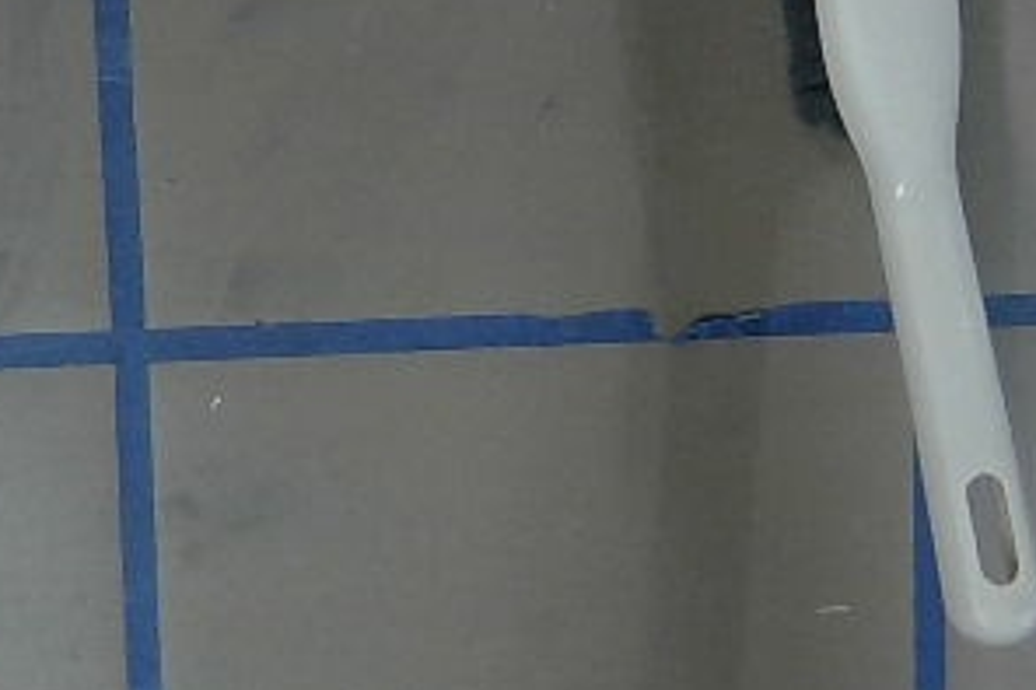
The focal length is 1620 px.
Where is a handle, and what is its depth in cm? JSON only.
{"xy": [971, 471], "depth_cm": 41.5}
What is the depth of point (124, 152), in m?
0.47
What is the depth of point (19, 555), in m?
0.47
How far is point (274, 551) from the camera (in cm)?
47.9
